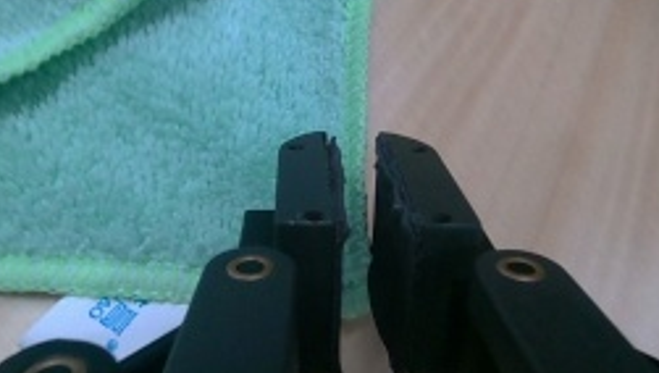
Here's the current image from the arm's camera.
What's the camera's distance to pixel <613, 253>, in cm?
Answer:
About 12.5 centimeters.
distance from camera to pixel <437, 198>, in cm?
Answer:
I'd estimate 8.3 centimeters.
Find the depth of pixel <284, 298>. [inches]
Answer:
About 2.7 inches from the camera.
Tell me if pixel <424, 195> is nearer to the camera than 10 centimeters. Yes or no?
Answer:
yes
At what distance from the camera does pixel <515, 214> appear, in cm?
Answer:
Estimated at 12.5 centimeters.
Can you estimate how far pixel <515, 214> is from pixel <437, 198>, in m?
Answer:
Around 0.050 meters, point to point.
